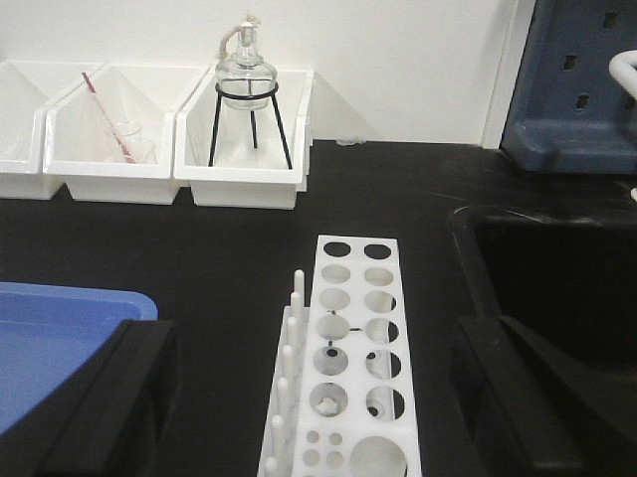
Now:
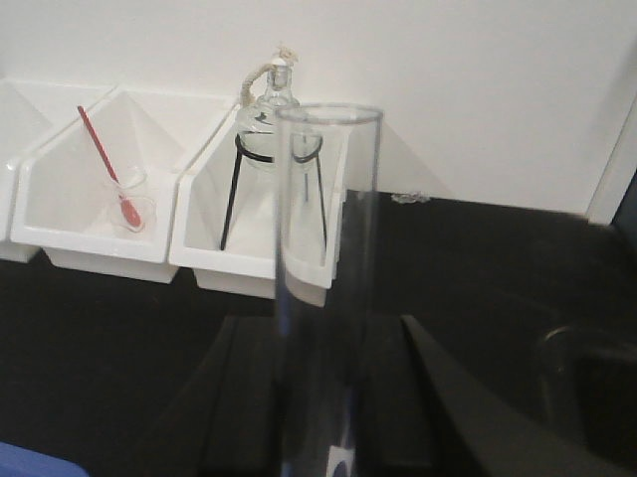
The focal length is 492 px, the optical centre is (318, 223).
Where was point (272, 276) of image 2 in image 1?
[255, 180]
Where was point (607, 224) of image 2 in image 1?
[496, 148]
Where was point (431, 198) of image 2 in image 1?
[366, 141]
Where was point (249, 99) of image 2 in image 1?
[225, 54]
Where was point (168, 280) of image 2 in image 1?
[170, 201]
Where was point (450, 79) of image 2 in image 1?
[372, 42]
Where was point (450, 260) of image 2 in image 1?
[384, 177]
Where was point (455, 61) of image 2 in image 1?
[374, 27]
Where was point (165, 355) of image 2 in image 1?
[178, 245]
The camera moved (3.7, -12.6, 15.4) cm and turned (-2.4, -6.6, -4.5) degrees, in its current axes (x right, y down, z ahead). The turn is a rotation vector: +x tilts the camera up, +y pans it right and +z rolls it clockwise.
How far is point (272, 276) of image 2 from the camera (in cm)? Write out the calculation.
In image 1: (255, 180)
Lens distortion: small
Corrected for the turn = (255, 180) rotated by (2.4, 6.6, 4.5) degrees = (316, 157)
Disparity in y = 157 - 276 = -119 px
Pixels from centre = 157 - 223 = -66 px
Depth = (focal length × move down - pixels from centre × move ahead) / disparity = (492 × (-12.6) - (-66) × 15.4) / (-119) = (-6199.2 - (-1016.4)) / (-119) = -5182.8 / (-119) = 43.6 cm
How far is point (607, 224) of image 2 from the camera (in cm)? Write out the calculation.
In image 1: (496, 148)
Lens distortion: small
Corrected for the turn = (496, 148) rotated by (2.4, 6.6, 4.5) degrees = (571, 140)
Disparity in y = 140 - 224 = -84 px
Pixels from centre = 140 - 223 = -83 px
Depth = (focal length × move down - pixels from centre × move ahead) / disparity = (492 × (-12.6) - (-83) × 15.4) / (-84) = (-6199.2 - (-1278.2)) / (-84) = -4921 / (-84) = 58.6 cm
